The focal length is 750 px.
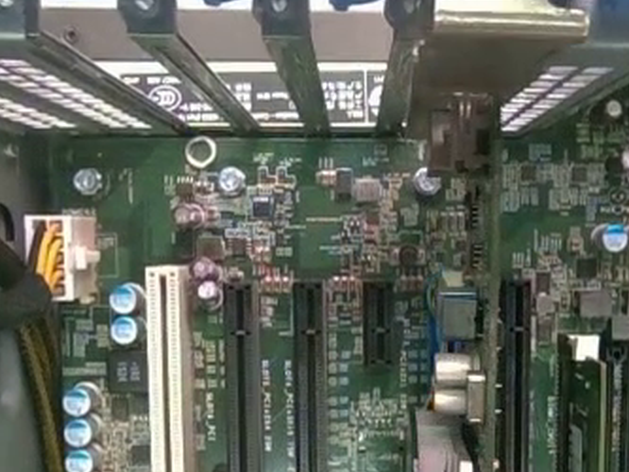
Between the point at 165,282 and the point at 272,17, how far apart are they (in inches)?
4.49

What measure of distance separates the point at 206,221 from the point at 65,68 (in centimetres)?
8.8

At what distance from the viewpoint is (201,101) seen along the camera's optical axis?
0.589 ft

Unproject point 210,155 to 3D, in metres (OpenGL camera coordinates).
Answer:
(-0.030, 0.023, -0.226)

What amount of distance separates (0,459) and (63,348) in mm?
36

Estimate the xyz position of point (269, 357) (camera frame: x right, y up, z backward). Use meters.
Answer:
(-0.013, -0.037, -0.225)

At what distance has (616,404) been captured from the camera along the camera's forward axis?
8.55 inches

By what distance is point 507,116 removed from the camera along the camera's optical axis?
0.183 metres

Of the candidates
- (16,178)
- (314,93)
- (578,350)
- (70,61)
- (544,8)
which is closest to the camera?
(544,8)

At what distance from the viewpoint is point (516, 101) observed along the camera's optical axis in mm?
166

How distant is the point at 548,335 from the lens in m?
0.220

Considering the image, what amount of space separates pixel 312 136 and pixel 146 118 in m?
0.049

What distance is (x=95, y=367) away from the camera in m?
0.227

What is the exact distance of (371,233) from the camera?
0.224 m

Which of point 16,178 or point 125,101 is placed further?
point 16,178

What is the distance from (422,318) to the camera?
22.2 centimetres

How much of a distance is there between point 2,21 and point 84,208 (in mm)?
114

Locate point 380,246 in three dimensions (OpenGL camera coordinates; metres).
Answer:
(0.020, -0.003, -0.224)

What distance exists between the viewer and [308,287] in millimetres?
224

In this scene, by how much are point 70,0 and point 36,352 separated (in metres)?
0.128

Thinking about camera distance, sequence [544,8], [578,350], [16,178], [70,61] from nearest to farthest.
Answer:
[544,8] → [70,61] → [578,350] → [16,178]

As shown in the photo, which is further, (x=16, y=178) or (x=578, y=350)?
(x=16, y=178)

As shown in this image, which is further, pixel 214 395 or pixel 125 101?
pixel 214 395
